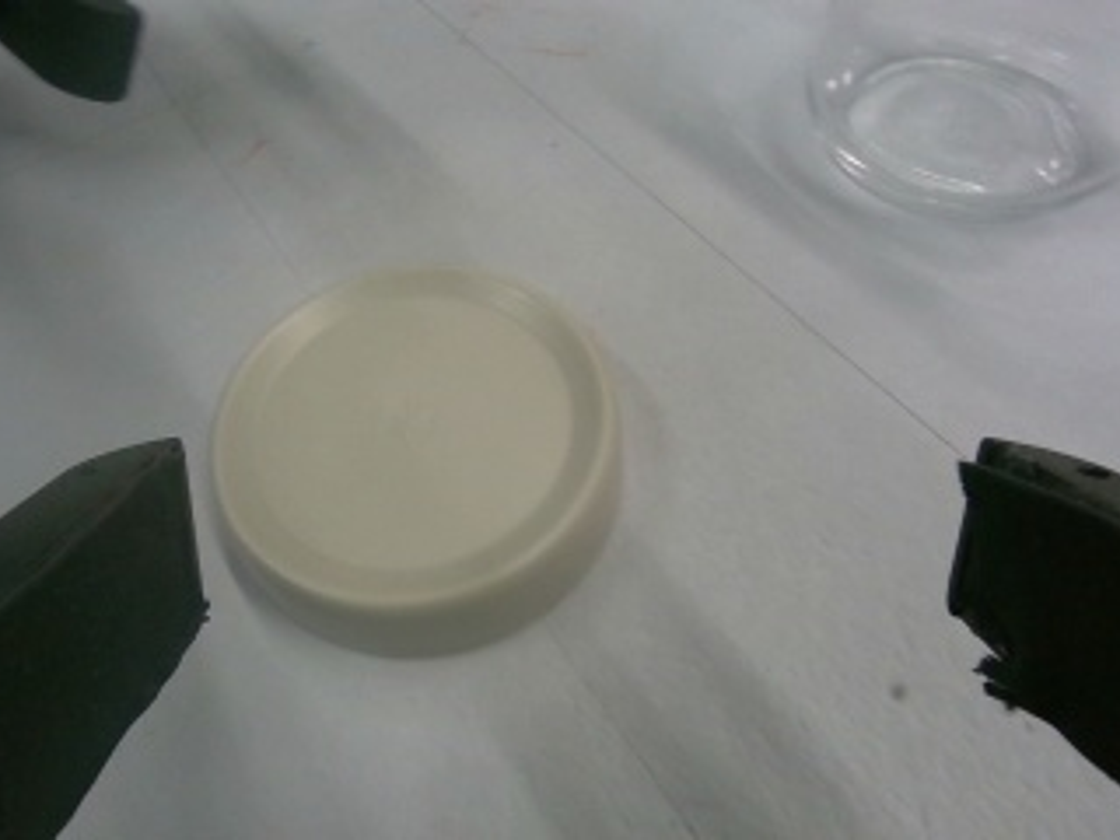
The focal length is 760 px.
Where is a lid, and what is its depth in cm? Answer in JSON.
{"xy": [411, 449], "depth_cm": 14.7}
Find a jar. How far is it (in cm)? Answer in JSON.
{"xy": [971, 113], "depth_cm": 21.7}
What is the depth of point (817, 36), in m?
0.242
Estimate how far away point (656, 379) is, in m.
0.174
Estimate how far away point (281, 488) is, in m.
0.144
